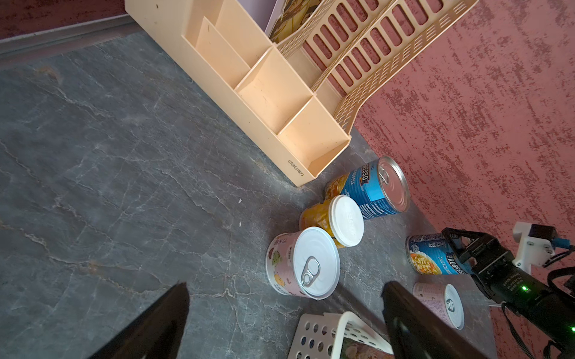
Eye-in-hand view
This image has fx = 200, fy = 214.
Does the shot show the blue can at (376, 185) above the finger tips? Yes.
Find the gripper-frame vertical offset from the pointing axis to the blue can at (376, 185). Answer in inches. 2.0 in down.
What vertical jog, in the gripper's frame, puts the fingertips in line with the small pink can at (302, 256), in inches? 3.6 in down.
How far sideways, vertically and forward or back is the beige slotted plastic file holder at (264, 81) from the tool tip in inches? 1.2 in to the left, 2.9 in up and 10.7 in forward.
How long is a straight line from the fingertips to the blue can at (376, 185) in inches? 9.4 in.
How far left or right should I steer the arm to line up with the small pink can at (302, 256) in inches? 0.8 in to the right.
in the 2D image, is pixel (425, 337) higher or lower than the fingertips Lower.
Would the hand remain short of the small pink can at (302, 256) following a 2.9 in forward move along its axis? Yes.
